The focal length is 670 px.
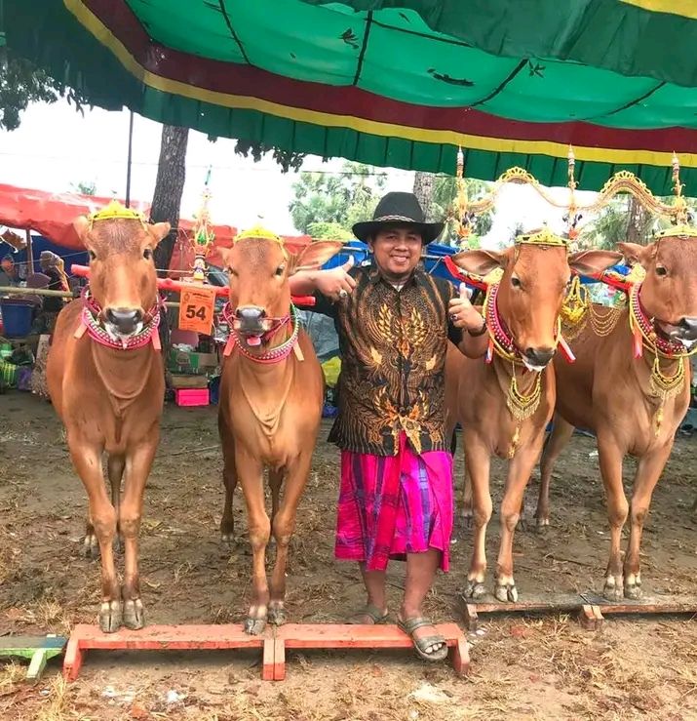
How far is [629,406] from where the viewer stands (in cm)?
418

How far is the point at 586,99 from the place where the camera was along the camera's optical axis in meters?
5.38

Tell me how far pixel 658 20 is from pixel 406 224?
5.00ft

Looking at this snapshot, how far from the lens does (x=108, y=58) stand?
16.4 ft

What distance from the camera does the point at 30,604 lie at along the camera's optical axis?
3855 millimetres

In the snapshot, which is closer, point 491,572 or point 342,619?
point 342,619

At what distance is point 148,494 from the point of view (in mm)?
6000

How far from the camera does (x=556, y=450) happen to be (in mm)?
5906

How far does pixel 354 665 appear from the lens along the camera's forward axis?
338 centimetres

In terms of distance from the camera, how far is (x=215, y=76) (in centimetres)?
553

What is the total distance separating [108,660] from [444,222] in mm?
2815

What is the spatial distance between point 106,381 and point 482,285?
2314 mm

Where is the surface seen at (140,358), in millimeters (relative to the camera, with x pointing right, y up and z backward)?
(-1070, 10, -3445)

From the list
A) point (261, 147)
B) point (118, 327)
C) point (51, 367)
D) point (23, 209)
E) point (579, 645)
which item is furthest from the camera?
point (23, 209)

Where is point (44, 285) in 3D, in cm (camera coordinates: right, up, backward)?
(-482, 119, -1059)

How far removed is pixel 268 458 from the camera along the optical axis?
11.6ft

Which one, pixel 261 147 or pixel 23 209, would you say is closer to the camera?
pixel 261 147

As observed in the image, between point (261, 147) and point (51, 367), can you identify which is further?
point (261, 147)

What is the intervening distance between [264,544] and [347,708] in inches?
37.0

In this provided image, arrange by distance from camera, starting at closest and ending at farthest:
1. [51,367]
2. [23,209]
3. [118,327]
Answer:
[118,327], [51,367], [23,209]

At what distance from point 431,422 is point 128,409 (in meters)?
1.61

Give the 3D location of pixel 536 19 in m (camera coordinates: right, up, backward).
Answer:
(0.88, 1.59, -3.11)

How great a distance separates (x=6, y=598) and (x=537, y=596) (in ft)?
10.4
